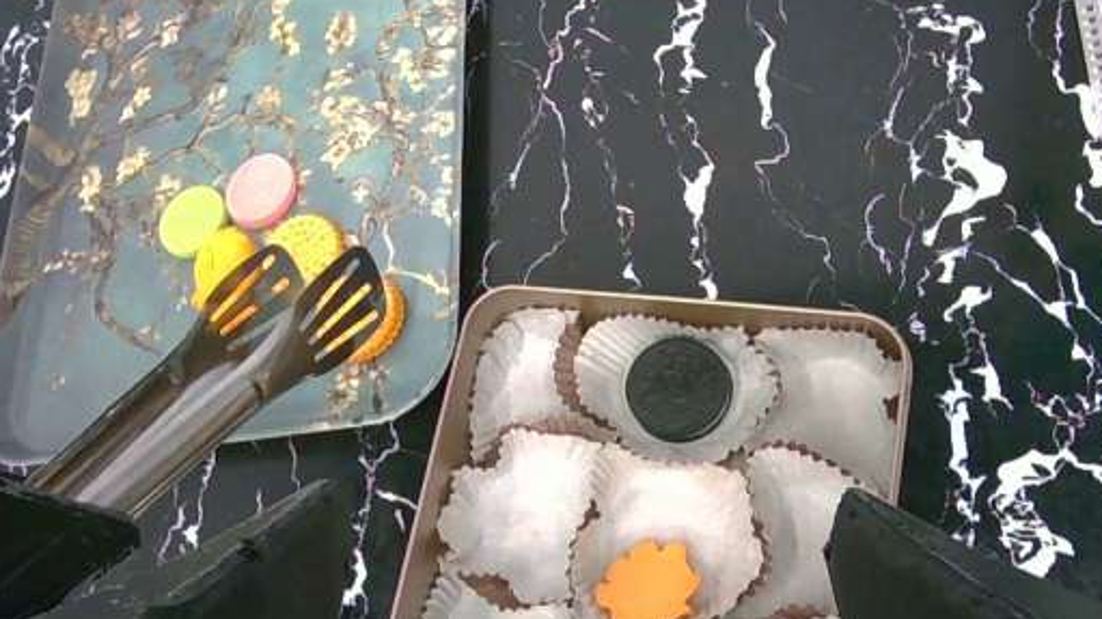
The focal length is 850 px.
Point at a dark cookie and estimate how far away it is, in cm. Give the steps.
Pixel: (680, 391)
Endpoints: (641, 352), (714, 425)
Size in the image = √((714 - 641)² + (425 - 352)²) = 103 px
Real size ≈ 4.7 cm
Distance = focal length · real size / size in the image = 850 · 4.7 / 103 = 38.8 cm
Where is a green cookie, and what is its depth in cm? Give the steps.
Pixel: (190, 218)
Endpoints: (167, 247), (217, 190)
Size in the image = √((217 - 167)² + (247 - 190)²) = 76 px
Real size ≈ 4.3 cm
Distance = focal length · real size / size in the image = 850 · 4.3 / 76 = 48.1 cm
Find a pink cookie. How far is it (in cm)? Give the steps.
Pixel: (264, 190)
Endpoints: (244, 227), (280, 155)
Size in the image = √((280 - 244)² + (227 - 155)²) = 80 px
Real size ≈ 4.7 cm
Distance = focal length · real size / size in the image = 850 · 4.7 / 80 = 49.9 cm
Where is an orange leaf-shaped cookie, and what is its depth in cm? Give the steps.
Pixel: (650, 587)
Endpoints: (609, 616), (688, 561)
Size in the image = √((688 - 609)² + (616 - 561)²) = 96 px
Real size ≈ 3.9 cm
Distance = focal length · real size / size in the image = 850 · 3.9 / 96 = 34.5 cm
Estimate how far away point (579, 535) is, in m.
0.350
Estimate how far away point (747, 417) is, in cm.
35.5
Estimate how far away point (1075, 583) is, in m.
0.323
